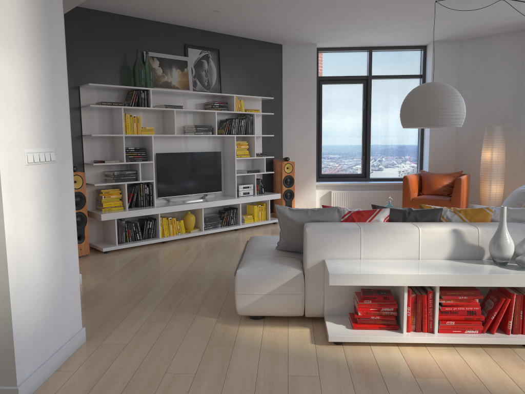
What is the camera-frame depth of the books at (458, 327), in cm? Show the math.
Edge pixels: (438, 327), (483, 327)
Physical size across the view ≈ 30.0 cm
Apparent size = 483 − 438 = 45 px
Focal length ≈ 450 px
Depth = focal length × physical size / apparent size = 450 × 30.0 / 45 = 300.0 cm
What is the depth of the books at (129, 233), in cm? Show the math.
Edge pixels: (128, 223), (130, 241)
Physical size across the view ≈ 24.6 cm
Apparent size = √((130 − 128)² + (241 − 223)²) = 18 px
Depth = focal length × physical size / apparent size = 450 × 24.6 / 18 = 615.0 cm
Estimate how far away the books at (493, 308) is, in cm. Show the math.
Edge pixels: (503, 296), (482, 331)
Physical size across the view ≈ 27.4 cm
Apparent size = √((503 − 482)² + (331 − 296)²) = 41 px
Depth = focal length × physical size / apparent size = 450 × 27.4 / 41 = 300.7 cm
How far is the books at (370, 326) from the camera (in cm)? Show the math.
Edge pixels: (349, 316), (398, 329)
Physical size across the view ≈ 35.3 cm
Apparent size = √((398 − 349)² + (329 − 316)²) = 51 px
Depth = focal length × physical size / apparent size = 450 × 35.3 / 51 = 311.5 cm
